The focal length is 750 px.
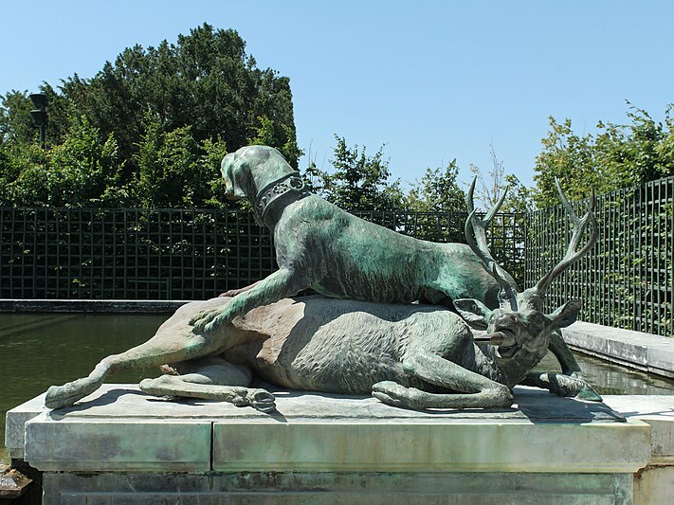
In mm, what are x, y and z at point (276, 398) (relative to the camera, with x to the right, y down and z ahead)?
(-279, 671, 3432)

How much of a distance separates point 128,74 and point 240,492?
2824 cm

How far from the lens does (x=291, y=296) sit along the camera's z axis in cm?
372

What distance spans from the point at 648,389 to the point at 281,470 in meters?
4.66

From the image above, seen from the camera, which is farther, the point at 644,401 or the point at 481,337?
the point at 644,401

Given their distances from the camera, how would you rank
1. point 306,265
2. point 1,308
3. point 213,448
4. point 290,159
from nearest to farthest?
1. point 213,448
2. point 306,265
3. point 1,308
4. point 290,159

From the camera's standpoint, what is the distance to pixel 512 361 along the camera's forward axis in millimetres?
3333

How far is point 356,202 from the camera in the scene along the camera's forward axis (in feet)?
63.1

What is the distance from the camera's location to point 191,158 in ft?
59.7

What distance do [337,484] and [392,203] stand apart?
655 inches

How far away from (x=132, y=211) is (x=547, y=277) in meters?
14.6

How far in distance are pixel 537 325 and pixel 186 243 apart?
1407 cm

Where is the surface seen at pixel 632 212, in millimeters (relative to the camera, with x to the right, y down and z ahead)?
(4219, -568, 10755)

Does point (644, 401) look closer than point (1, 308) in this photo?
Yes

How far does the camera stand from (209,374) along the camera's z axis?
355 cm

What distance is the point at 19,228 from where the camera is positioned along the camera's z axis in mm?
16620

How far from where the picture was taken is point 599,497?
3.12 meters

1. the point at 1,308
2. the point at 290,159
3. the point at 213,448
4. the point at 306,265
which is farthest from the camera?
the point at 290,159

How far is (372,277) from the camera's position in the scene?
12.1 feet

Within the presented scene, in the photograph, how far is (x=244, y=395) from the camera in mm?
3297

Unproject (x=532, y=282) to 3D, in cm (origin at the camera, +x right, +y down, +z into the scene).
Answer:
(395, 61, 1522)

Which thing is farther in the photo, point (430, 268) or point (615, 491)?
point (430, 268)

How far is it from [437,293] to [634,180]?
8.19 metres
